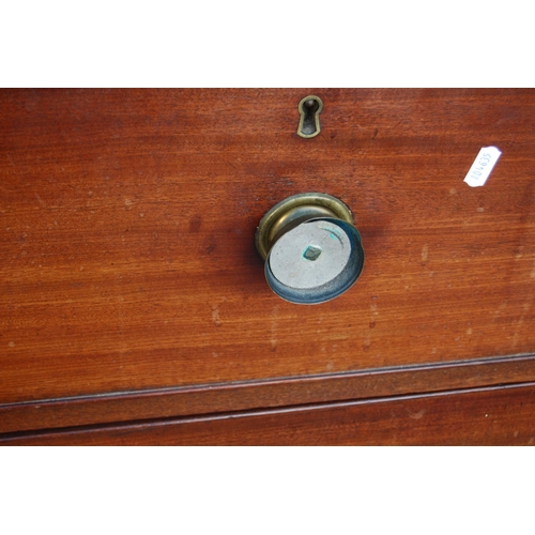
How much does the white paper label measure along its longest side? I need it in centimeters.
2.3 cm
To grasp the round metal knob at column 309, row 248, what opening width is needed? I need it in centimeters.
4.7 cm
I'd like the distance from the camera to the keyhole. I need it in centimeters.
42.4 cm
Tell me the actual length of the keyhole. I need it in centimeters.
2.0 cm
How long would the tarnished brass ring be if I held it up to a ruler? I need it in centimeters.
4.5 cm
